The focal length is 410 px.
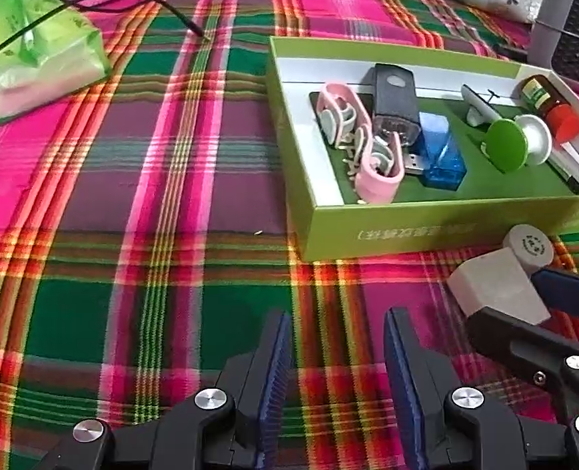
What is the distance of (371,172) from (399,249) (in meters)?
0.039

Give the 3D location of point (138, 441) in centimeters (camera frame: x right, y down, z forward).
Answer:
(-3.2, 4.2, 7.2)

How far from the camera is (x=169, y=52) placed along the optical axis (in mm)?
279

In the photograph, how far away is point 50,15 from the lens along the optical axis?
207mm

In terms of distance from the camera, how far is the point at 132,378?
138mm

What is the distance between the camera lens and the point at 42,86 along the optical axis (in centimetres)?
21.2

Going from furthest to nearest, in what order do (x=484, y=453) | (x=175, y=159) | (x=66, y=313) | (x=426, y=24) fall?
(x=426, y=24), (x=175, y=159), (x=66, y=313), (x=484, y=453)

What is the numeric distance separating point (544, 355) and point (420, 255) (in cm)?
8.3

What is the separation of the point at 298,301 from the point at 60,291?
10.3 centimetres

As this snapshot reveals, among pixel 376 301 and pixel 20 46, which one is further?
pixel 20 46

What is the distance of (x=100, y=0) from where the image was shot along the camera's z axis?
13.57 inches

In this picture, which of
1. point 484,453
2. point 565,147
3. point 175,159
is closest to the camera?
point 484,453

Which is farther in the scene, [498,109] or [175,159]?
[498,109]

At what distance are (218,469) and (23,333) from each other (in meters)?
0.121

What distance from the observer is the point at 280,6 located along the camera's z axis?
352 millimetres

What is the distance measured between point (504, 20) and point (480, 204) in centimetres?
45.2

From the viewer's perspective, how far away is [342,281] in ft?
0.568

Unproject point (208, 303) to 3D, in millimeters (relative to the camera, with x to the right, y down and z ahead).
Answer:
(-32, 27, 161)

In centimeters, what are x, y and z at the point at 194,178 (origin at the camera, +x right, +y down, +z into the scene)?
(-4.8, -2.8, 20.2)

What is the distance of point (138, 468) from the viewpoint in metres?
0.068

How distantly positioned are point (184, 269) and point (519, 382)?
0.151 meters

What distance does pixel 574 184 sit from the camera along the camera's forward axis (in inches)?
8.83

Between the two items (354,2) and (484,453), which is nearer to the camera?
(484,453)
